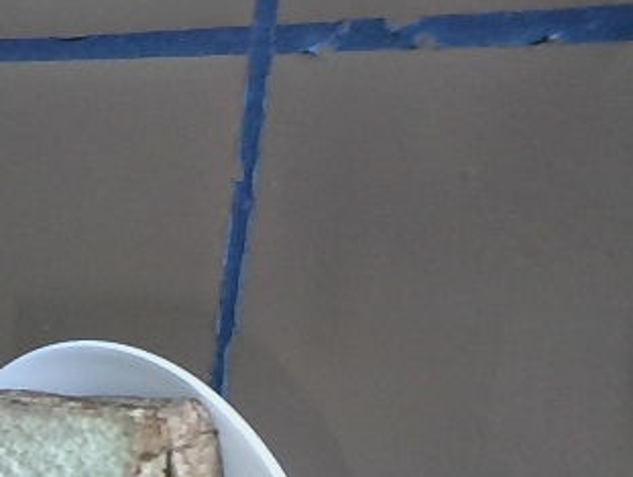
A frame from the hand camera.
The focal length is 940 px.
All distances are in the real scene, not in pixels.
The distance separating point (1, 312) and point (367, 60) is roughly 194mm.
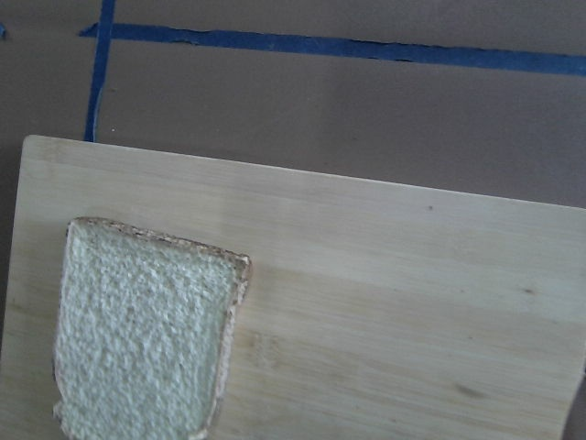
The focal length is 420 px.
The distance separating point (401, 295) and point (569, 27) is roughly 165mm.
